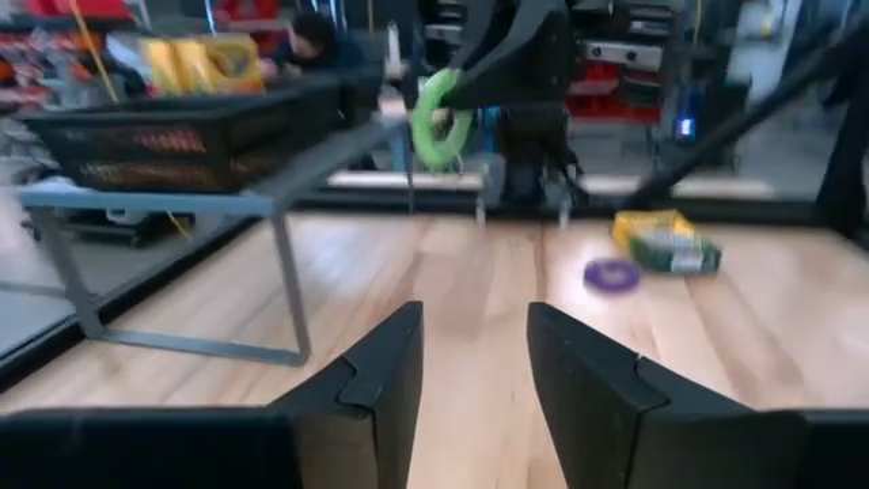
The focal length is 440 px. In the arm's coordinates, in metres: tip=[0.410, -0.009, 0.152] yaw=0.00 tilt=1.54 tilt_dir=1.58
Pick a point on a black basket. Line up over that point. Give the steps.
Black basket: at (197, 144)
Spot straight below the gripper: below the image
Gap right in the image: about -0.158 m
Gap up in the image: about 0.177 m
Image right, in the arm's axes = (cos(yaw), sin(yaw)) = (cos(0.00), sin(0.00)) = (1.000, 0.000)
Image up, in the arm's axes = (-sin(yaw), cos(yaw)) = (0.000, 1.000)
Move = gap right * image right + gap up * image up = -0.158 * (1.000, 0.000) + 0.177 * (0.000, 1.000) = (-0.158, 0.177) m
Target = tip + move = (0.410, -0.009) + (-0.158, 0.177) = (0.252, 0.168) m
Length of the move = sqrt((-0.158)^2 + 0.177^2) = 0.237 m
Lined up before the move (within 0.02 m)? 0.237 >= 0.02, so no
